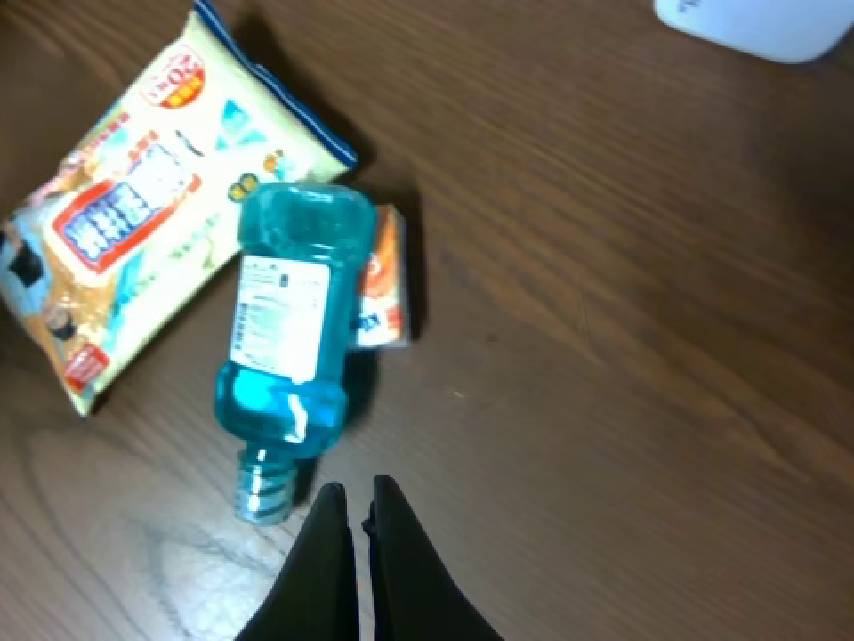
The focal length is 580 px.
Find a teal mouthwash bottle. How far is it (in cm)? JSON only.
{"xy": [306, 228], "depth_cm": 28.3}
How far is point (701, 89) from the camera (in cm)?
31.2
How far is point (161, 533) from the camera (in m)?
0.331
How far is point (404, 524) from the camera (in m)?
0.077
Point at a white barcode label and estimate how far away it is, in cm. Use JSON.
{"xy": [283, 285], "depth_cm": 28.3}
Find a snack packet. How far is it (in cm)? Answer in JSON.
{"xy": [118, 239], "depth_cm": 32.4}
